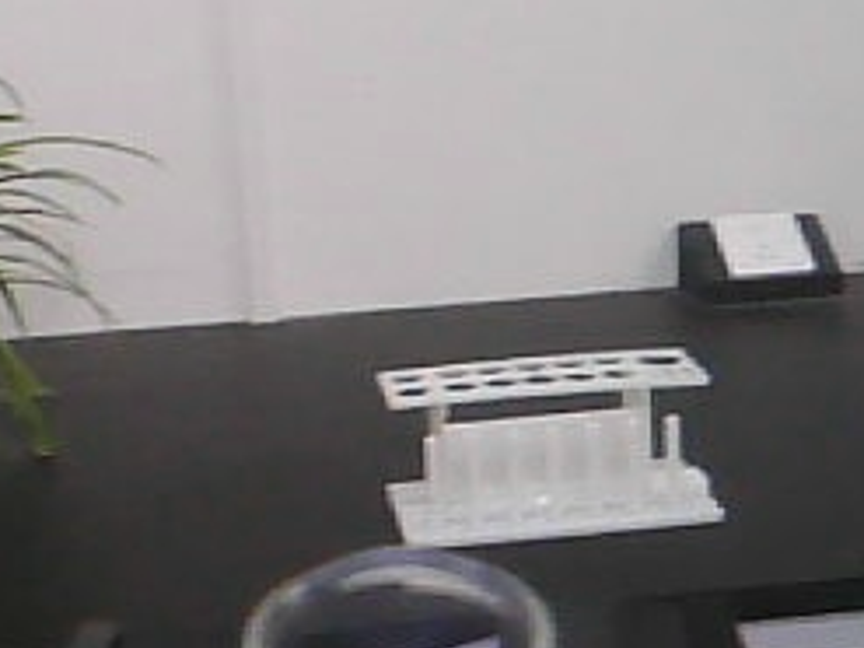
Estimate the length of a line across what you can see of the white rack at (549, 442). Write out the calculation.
Real span ≈ 12.3 cm
Edge pixels: (542, 355), (558, 533)
Span in pixels = √((558 − 542)² + (533 − 355)²) = 179 px
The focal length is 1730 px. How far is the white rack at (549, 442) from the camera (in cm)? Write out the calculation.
Distance = focal length × real span ÷ span in pixels = 1730 × 12.3 ÷ 179 = 118.9 cm
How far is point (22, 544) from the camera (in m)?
1.17
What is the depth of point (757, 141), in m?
1.74
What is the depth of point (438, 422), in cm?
116.2
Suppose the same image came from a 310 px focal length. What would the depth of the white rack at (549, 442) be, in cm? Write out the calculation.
Distance = focal length × real span ÷ span in pixels = 310 × 12.3 ÷ 179 = 21.3 cm
